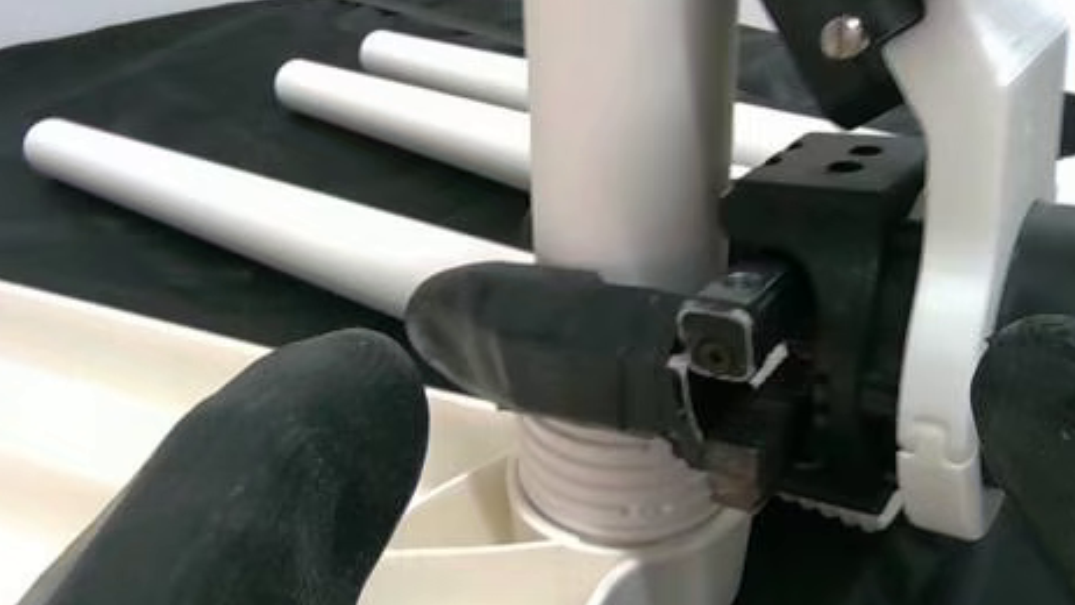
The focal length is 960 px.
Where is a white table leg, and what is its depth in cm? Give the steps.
Position in the image: (624, 10)
Edge pixels: (524, 20), (734, 20)
Size in pixels = 734 - 524 = 210 px
Real size ≈ 3.6 cm
Distance = focal length · real size / size in pixels = 960 · 3.6 / 210 = 16.5 cm
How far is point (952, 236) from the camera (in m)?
0.14
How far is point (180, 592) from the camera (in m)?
0.06
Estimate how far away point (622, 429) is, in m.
0.17
